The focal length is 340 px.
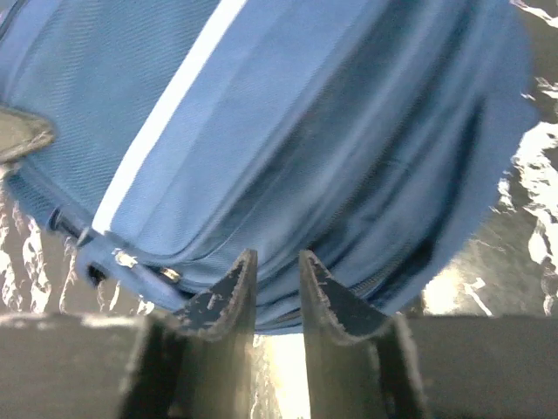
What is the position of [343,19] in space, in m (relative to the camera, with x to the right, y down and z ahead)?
(0.025, -0.078, 0.137)

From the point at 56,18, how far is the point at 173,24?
0.282ft

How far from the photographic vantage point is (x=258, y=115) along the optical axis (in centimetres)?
15.1

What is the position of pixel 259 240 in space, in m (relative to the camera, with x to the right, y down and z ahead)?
(-0.012, 0.014, 0.172)

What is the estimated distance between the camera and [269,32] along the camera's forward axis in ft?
0.486

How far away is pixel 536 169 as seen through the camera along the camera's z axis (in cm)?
20.9

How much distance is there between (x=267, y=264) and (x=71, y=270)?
27.3cm

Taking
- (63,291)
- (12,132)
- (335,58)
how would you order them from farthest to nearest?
(63,291) → (12,132) → (335,58)

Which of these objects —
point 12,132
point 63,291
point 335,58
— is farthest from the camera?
point 63,291

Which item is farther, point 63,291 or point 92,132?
point 63,291

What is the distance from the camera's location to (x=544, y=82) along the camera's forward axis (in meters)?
0.210

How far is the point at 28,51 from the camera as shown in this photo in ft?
0.649

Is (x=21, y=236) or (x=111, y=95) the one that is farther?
(x=21, y=236)

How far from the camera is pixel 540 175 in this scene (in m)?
0.209

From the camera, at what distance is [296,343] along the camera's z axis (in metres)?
0.260

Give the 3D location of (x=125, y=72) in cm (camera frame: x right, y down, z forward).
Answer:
(-8.0, -7.2, 17.3)

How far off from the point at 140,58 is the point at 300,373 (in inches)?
9.18

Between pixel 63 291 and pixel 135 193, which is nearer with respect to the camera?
pixel 135 193

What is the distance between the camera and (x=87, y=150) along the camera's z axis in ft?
0.610

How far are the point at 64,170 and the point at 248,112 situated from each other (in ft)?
0.387

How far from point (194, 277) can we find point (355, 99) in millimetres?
123

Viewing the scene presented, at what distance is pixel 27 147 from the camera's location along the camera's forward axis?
7.74 inches

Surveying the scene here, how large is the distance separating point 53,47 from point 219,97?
0.120m
